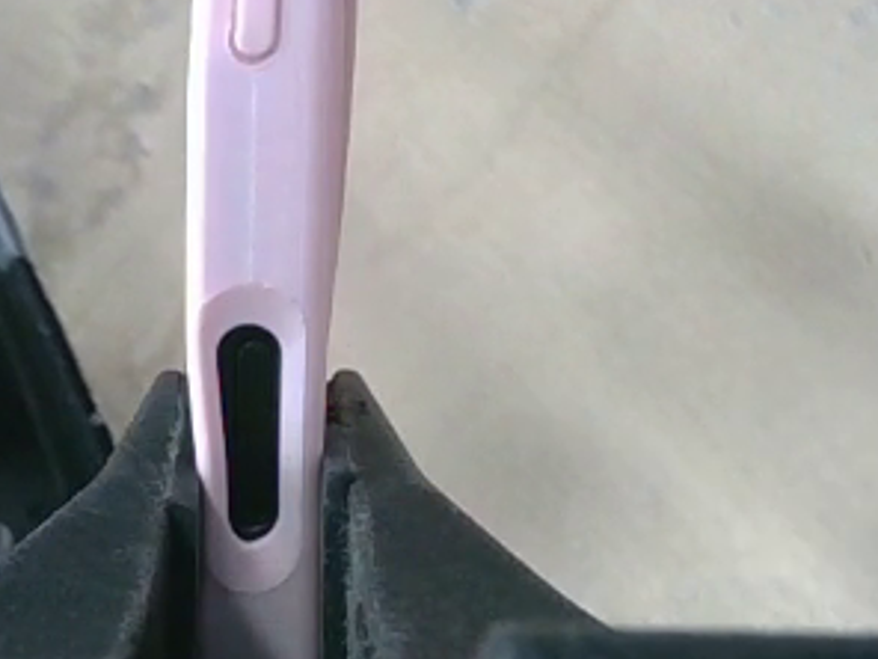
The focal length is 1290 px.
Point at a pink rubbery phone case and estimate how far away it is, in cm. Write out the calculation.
Position in the image: (274, 66)
Edges: (187, 213), (339, 219)
Apparent size = sqrt((339 - 187)^2 + (219 - 213)^2) = 152 px
Actual size ≈ 1.2 cm
Depth = focal length * actual size / apparent size = 1290 * 1.2 / 152 = 10.2 cm
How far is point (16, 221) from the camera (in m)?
0.517
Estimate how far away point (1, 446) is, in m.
0.444
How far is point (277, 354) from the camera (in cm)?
10.6
